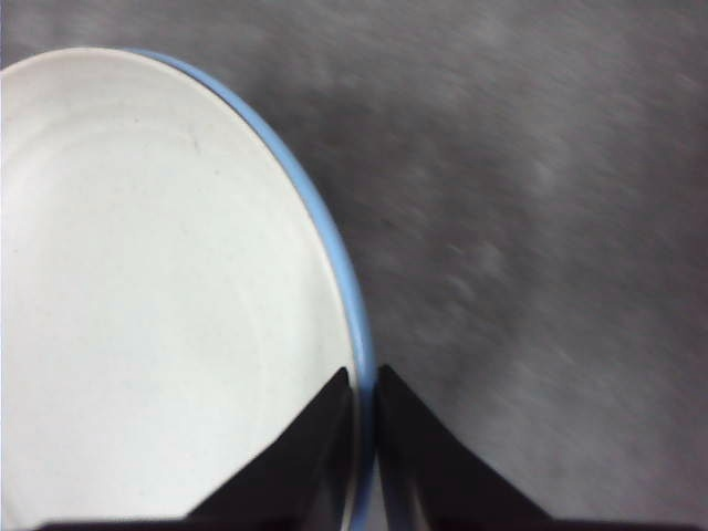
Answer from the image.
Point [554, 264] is 0 centimetres above the tabletop.
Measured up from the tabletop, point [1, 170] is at 10 centimetres.
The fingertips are 11 centimetres off the tabletop.
